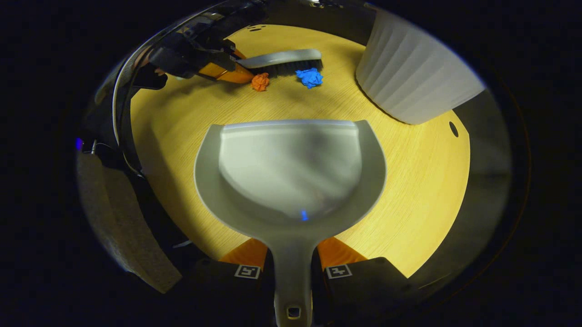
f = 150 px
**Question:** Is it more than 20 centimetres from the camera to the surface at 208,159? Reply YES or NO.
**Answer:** NO

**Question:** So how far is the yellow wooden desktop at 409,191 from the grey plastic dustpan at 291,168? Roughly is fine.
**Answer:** I get 22 centimetres.

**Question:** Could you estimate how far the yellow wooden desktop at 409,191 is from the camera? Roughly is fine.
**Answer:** About 20 centimetres from the camera.

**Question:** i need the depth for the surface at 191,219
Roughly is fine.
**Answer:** That's 19 centimetres.

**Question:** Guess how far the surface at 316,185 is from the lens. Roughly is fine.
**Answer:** That's 17 centimetres.

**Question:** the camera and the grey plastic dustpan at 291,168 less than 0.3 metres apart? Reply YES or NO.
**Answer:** YES

